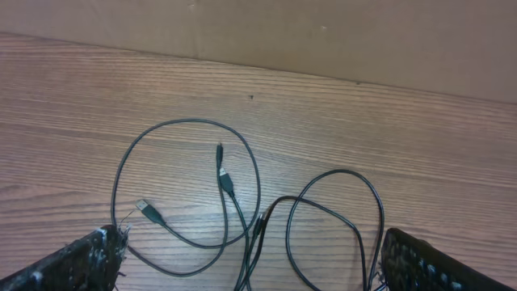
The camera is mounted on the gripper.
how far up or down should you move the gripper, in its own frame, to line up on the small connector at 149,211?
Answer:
Down 17.4 centimetres.
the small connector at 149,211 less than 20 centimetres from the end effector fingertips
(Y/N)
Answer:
N.
